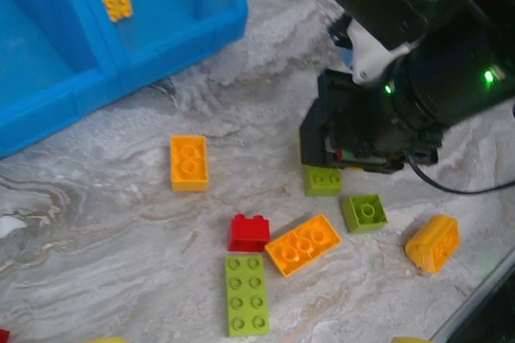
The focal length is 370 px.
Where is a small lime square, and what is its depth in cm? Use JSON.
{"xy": [364, 211], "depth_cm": 35.1}
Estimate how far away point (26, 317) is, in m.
0.274
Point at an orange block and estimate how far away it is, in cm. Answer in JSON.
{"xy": [432, 243], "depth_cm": 32.8}
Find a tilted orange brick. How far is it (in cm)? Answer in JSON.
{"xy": [302, 243], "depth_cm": 32.2}
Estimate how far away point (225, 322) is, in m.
0.300
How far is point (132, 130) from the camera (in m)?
0.354
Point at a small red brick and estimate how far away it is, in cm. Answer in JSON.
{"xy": [249, 231], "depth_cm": 30.1}
